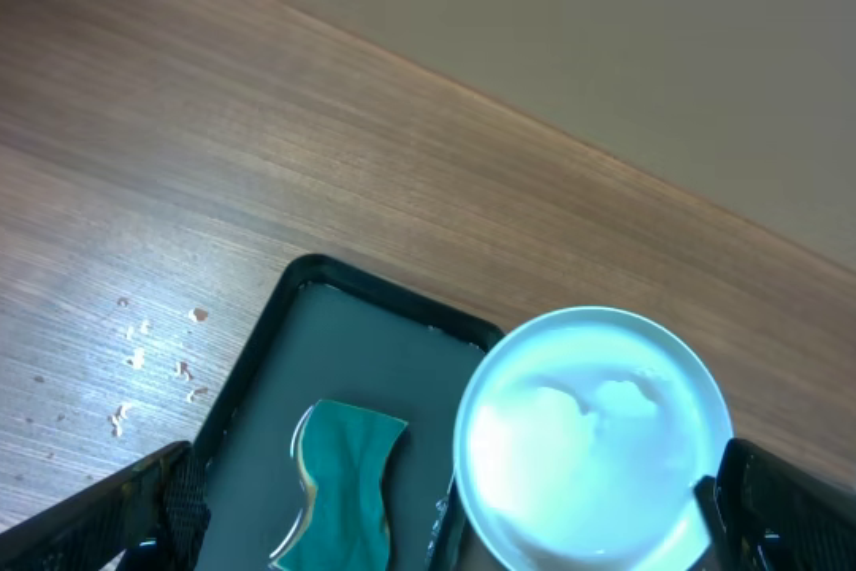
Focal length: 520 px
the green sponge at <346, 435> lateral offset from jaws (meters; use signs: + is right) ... -0.08
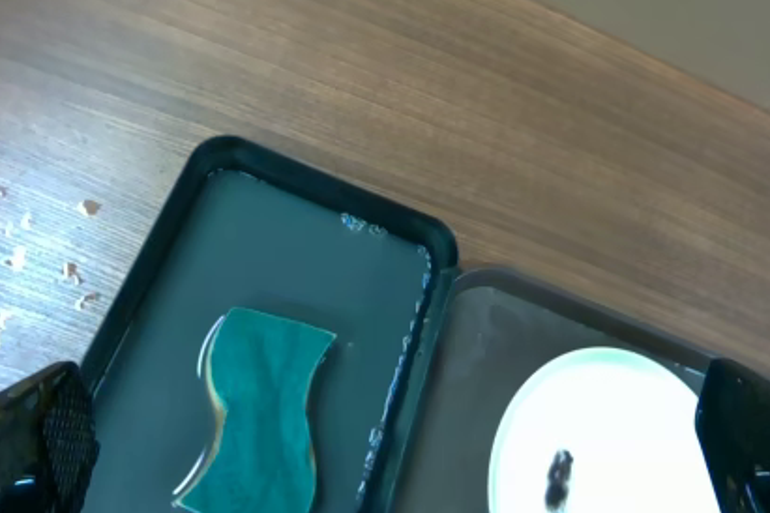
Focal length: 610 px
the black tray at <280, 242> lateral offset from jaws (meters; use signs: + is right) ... -0.08
